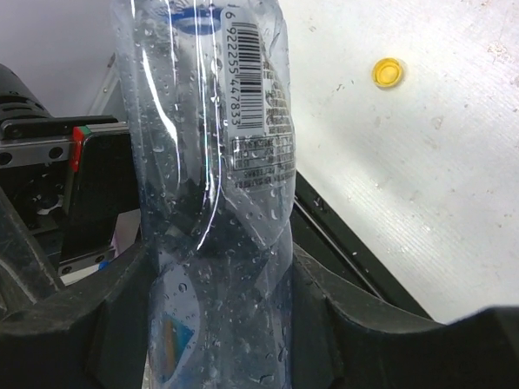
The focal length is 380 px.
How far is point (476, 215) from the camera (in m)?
0.37
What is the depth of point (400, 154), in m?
0.41
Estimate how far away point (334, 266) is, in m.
0.46
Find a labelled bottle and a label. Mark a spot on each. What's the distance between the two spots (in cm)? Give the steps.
Labelled bottle: pixel (202, 34), depth ≈ 9.7 cm
Label: pixel (260, 134), depth ≈ 10.3 cm
Offset in the image plane ≈ 2.9 cm
Depth offset = 10.3 − 9.7 = 0.6 cm
Distance = √(offset in the image plane² + depth offset²) = √(2.9² + 0.6²) = 3.0 cm
